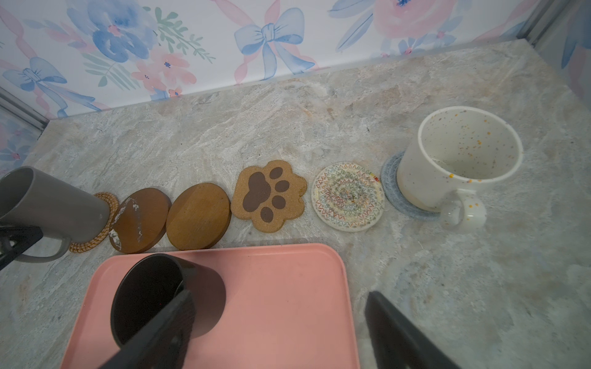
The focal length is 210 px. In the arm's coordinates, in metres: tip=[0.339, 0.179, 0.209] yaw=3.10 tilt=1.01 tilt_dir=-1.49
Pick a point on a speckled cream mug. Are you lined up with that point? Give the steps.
Speckled cream mug: at (457, 163)
Spot straight below the gripper: (308, 309)
Error right in the picture ≈ 0.213 m
Error up in the picture ≈ 0.156 m
Picture right, in the arm's axes = (cos(yaw), sin(yaw)) = (cos(3.10), sin(3.10)) = (-0.999, 0.042)
Picture up, in the arm's axes = (-sin(yaw), cos(yaw)) = (-0.042, -0.999)
Move = error right · picture right + error up · picture up = 0.213 · (-0.999, 0.042) + 0.156 · (-0.042, -0.999) = (-0.219, -0.147) m
Goal = tip + move = (0.339, 0.179) + (-0.219, -0.147) = (0.120, 0.032) m
Distance to move = √((-0.219)² + (-0.147)²) = 0.264 m
Lined up (within 0.02 m)? 0.264 ≥ 0.02, so no
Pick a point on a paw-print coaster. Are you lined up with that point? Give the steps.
Paw-print coaster: at (268, 194)
Spot straight below the gripper: (308, 309)
Error right in the picture ≈ -0.050 m
Error up in the picture ≈ 0.151 m
Picture right, in the arm's axes = (cos(yaw), sin(yaw)) = (cos(3.10), sin(3.10)) = (-0.999, 0.042)
Picture up, in the arm's axes = (-sin(yaw), cos(yaw)) = (-0.042, -0.999)
Move = error right · picture right + error up · picture up = -0.050 · (-0.999, 0.042) + 0.151 · (-0.042, -0.999) = (0.044, -0.153) m
Goal = tip + move = (0.339, 0.179) + (0.044, -0.153) = (0.383, 0.026) m
Distance to move = √(0.044² + (-0.153)²) = 0.159 m
Lined up (within 0.02 m)? 0.159 ≥ 0.02, so no
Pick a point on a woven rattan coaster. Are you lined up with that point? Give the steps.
Woven rattan coaster: at (113, 205)
Spot straight below the gripper: (308, 309)
Error right in the picture ≈ -0.344 m
Error up in the picture ≈ 0.161 m
Picture right, in the arm's axes = (cos(yaw), sin(yaw)) = (cos(3.10), sin(3.10)) = (-0.999, 0.042)
Picture up, in the arm's axes = (-sin(yaw), cos(yaw)) = (-0.042, -0.999)
Move = error right · picture right + error up · picture up = -0.344 · (-0.999, 0.042) + 0.161 · (-0.042, -0.999) = (0.337, -0.175) m
Goal = tip + move = (0.339, 0.179) + (0.337, -0.175) = (0.676, 0.004) m
Distance to move = √(0.337² + (-0.175)²) = 0.380 m
Lined up (within 0.02 m)? 0.380 ≥ 0.02, so no
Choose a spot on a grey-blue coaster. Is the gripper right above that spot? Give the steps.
Grey-blue coaster: at (391, 178)
Spot straight below the gripper: (308, 309)
Error right in the picture ≈ 0.136 m
Error up in the picture ≈ 0.156 m
Picture right, in the arm's axes = (cos(yaw), sin(yaw)) = (cos(3.10), sin(3.10)) = (-0.999, 0.042)
Picture up, in the arm's axes = (-sin(yaw), cos(yaw)) = (-0.042, -0.999)
Move = error right · picture right + error up · picture up = 0.136 · (-0.999, 0.042) + 0.156 · (-0.042, -0.999) = (-0.142, -0.150) m
Goal = tip + move = (0.339, 0.179) + (-0.142, -0.150) = (0.197, 0.029) m
Distance to move = √((-0.142)² + (-0.150)²) = 0.207 m
Lined up (within 0.02 m)? 0.207 ≥ 0.02, so no
